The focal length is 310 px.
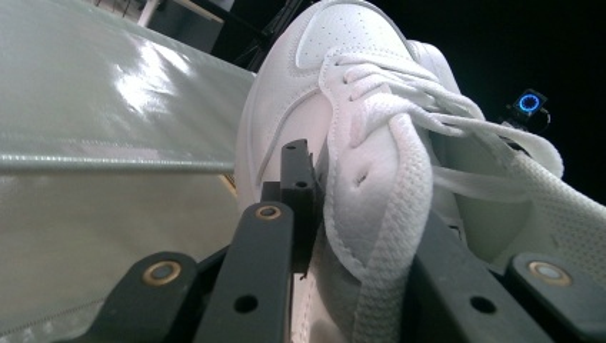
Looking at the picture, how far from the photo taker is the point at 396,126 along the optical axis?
0.286ft

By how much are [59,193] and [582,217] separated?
1.481 ft

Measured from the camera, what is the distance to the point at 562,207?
0.292 ft

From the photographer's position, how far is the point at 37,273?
28.2 centimetres

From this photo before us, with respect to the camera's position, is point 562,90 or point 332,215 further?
point 562,90

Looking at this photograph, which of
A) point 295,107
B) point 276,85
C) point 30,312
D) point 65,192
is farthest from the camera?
point 65,192

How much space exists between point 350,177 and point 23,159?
43.9 centimetres

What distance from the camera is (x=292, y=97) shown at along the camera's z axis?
14.7 cm

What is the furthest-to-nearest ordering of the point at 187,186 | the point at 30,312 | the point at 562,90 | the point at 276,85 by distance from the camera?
the point at 562,90, the point at 187,186, the point at 30,312, the point at 276,85

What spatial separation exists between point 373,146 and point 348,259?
0.032 meters

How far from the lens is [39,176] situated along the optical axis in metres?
0.358

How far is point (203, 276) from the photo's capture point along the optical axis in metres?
0.067

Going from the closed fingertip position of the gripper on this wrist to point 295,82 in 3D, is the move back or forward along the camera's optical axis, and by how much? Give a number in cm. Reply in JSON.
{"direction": "forward", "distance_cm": 4.7}

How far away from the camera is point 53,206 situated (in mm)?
341

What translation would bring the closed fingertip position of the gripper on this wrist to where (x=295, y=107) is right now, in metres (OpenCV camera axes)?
(-0.008, -0.025, 0.036)

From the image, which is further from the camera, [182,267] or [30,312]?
[30,312]

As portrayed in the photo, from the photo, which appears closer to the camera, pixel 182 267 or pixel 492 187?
pixel 182 267

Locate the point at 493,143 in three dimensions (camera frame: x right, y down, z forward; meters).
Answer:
(0.066, -0.010, 0.106)

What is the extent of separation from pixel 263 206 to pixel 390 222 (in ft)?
0.102

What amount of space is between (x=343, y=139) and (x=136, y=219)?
0.388 meters

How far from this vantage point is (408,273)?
65 millimetres

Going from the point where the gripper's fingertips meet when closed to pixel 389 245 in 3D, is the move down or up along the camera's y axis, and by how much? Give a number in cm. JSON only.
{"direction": "down", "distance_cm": 2.0}

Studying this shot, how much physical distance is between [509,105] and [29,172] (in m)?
1.298

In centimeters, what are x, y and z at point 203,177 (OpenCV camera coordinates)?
(-18.2, 1.1, 56.7)

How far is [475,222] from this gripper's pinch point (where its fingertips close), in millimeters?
71

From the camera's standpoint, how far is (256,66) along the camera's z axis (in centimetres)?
147.3

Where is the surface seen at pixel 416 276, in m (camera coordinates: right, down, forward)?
(0.023, 0.021, 0.062)
